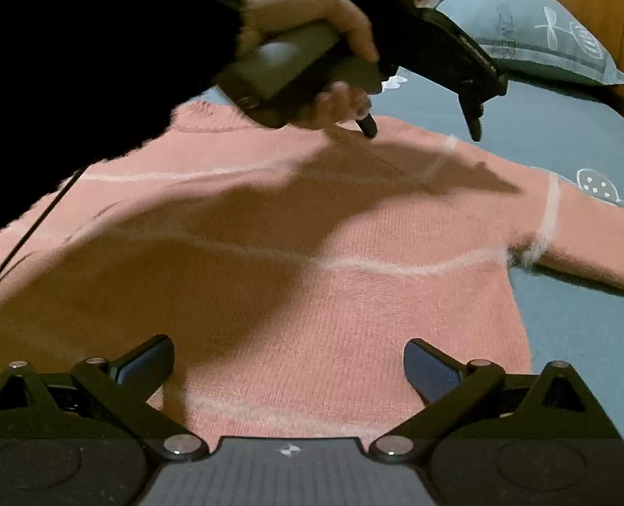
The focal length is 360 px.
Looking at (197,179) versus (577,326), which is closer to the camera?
(577,326)

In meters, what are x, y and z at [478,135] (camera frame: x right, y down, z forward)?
(0.127, -0.089, 0.241)

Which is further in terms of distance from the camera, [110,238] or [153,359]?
[110,238]

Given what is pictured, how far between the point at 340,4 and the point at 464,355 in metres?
0.171

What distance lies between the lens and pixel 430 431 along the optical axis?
6.2 centimetres

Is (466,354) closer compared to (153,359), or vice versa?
(153,359)

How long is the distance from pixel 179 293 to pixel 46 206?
0.206 meters

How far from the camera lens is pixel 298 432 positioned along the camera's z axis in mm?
123

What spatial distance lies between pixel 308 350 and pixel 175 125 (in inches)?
12.61

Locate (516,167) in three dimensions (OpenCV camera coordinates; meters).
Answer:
(0.184, -0.076, 0.278)

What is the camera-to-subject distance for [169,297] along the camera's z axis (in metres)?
0.174

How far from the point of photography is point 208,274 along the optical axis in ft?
0.609

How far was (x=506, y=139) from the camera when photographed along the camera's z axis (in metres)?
0.342

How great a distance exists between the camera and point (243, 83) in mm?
131

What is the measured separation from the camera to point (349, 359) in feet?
0.479

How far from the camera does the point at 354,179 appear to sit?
0.254 meters

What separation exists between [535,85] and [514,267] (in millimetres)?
586
